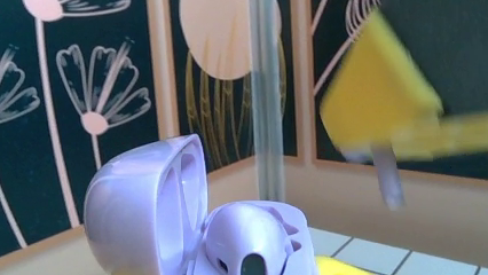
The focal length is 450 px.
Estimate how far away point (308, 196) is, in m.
0.918
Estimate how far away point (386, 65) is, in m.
0.120
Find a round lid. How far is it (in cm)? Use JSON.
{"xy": [147, 203], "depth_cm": 6.4}
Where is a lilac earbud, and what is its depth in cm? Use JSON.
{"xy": [248, 243], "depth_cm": 6.5}
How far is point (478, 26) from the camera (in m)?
0.110
